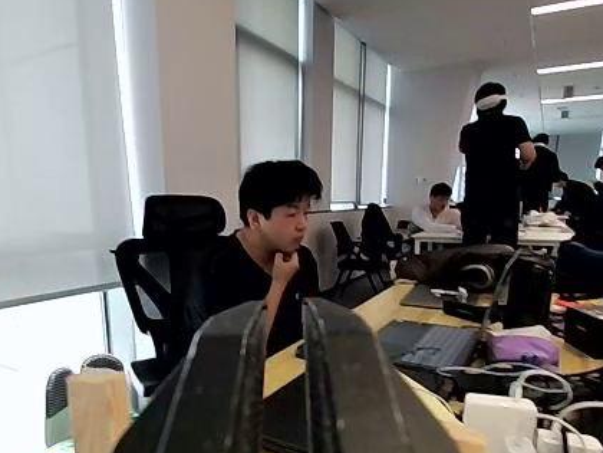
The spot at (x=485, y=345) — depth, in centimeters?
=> Approximately 99.6 cm.
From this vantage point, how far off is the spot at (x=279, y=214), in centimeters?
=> Approximately 118.2 cm.
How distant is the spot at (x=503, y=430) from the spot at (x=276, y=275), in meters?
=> Approximately 0.786 m.
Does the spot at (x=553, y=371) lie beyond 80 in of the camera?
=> Nope.
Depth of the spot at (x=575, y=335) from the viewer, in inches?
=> Approximately 41.9 in.
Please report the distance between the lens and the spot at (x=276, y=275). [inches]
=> Approximately 48.4 in.
